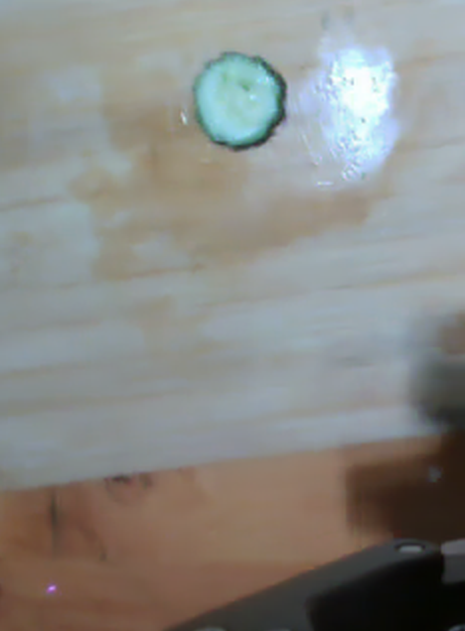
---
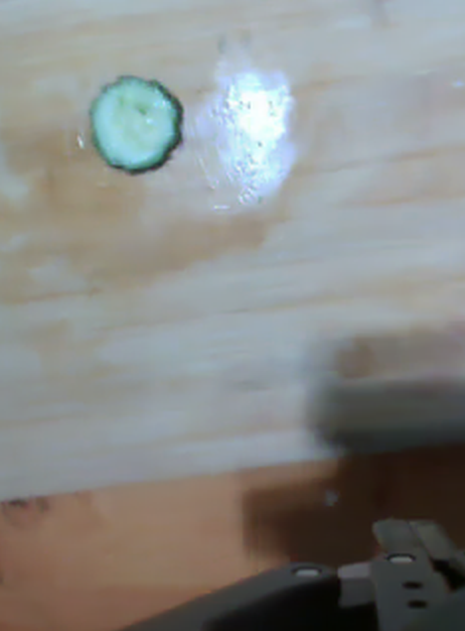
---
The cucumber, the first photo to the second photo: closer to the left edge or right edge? Left edge.
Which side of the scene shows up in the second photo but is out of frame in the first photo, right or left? Right.
